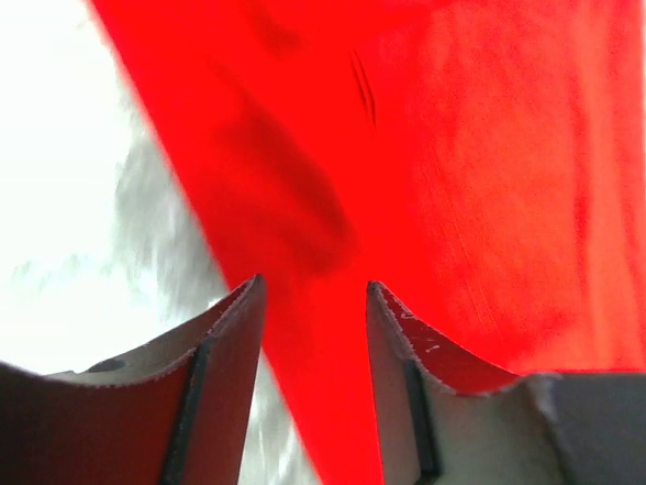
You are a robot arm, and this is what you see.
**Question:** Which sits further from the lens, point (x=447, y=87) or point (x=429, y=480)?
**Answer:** point (x=447, y=87)

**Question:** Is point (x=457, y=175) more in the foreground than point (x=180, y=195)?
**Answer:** No.

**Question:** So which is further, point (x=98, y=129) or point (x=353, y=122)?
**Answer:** point (x=353, y=122)

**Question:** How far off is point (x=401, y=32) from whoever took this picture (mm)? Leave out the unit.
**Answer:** 173

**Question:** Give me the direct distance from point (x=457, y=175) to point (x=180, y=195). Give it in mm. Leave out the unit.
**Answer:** 122

